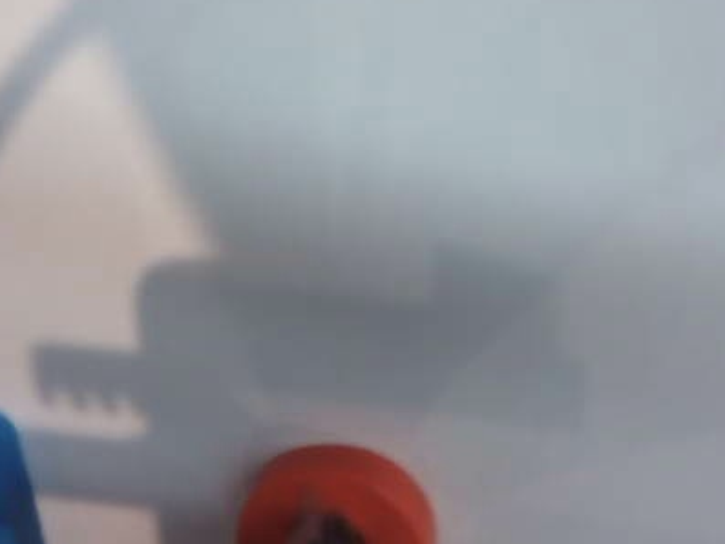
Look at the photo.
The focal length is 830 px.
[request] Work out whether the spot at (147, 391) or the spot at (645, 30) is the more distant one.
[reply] The spot at (147, 391).
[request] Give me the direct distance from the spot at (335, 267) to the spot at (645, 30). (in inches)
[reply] 1.6 inches.
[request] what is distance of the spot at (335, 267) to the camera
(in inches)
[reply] 3.6 inches.
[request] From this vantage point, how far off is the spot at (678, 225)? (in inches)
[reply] 3.2 inches.
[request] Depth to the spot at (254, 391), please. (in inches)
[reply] 3.9 inches.
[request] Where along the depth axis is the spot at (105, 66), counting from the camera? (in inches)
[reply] 3.4 inches.
